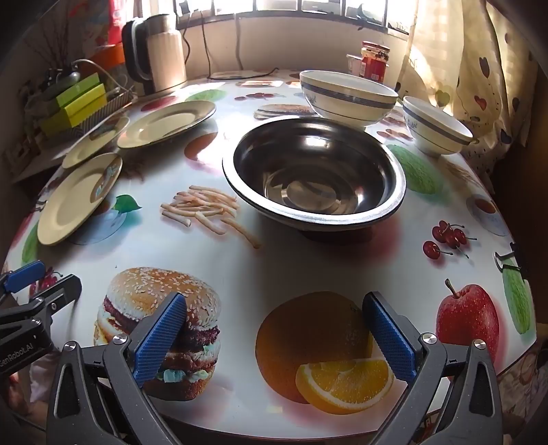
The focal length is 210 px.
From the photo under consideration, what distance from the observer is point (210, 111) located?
0.771 feet

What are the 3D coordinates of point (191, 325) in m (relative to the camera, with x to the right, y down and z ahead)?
(-0.046, 0.052, 0.105)

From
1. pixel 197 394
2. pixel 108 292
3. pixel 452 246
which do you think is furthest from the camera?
pixel 452 246

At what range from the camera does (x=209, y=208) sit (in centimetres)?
15.6

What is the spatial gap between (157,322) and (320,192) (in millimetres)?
144

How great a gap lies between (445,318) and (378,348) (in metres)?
0.06

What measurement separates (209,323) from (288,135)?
0.521ft

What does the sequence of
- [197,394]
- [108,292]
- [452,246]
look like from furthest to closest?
[452,246]
[108,292]
[197,394]

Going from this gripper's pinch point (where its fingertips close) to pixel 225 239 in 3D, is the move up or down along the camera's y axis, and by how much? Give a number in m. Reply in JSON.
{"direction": "up", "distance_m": 0.032}

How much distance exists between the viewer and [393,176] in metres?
0.13

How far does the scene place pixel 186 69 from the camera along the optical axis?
0.52 metres

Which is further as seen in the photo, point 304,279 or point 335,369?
point 304,279

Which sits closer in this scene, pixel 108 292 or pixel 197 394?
pixel 197 394

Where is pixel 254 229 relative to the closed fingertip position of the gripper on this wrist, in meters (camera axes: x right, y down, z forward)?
(-0.014, -0.039, 0.015)

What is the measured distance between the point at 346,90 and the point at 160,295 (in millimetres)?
214

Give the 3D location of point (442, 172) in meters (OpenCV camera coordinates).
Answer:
(0.215, -0.078, 0.197)

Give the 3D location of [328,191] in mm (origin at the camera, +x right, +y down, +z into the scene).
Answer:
(44, -33, 164)

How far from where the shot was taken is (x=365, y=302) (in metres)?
0.10

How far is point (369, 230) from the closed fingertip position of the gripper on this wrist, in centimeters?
8.0

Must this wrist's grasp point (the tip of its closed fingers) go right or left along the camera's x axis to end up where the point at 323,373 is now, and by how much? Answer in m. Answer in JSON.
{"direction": "right", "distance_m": 0.024}

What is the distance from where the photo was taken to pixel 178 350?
0.10 m

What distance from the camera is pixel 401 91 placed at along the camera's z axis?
438 millimetres

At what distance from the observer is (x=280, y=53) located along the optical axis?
492 mm

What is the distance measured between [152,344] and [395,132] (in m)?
0.35

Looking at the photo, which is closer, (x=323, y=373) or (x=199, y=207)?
(x=323, y=373)

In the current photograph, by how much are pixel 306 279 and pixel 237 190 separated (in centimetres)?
6.4

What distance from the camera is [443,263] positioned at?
124mm
